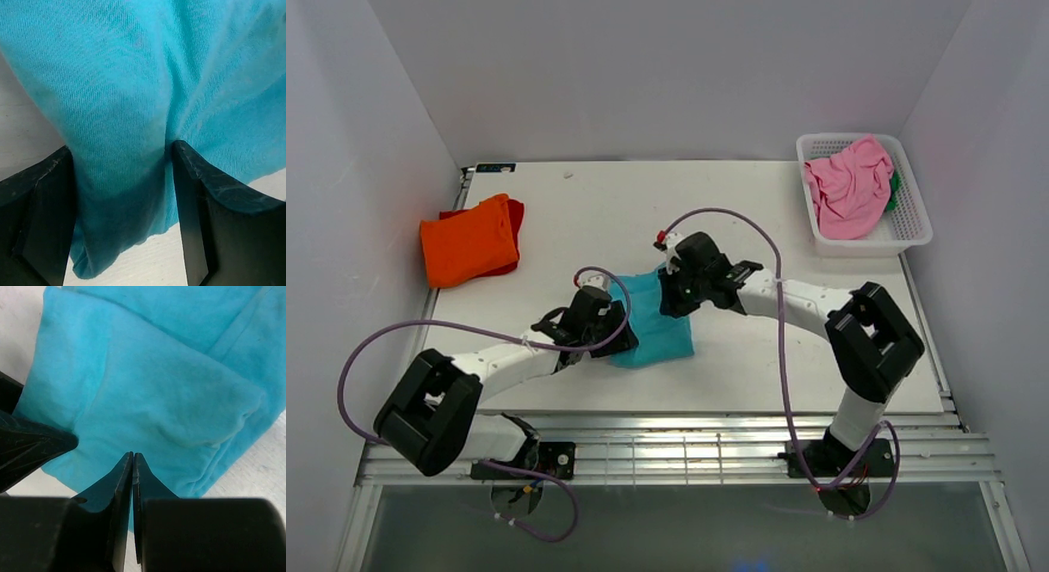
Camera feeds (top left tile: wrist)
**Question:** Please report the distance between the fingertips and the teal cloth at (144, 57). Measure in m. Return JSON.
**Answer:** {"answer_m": 0.055}

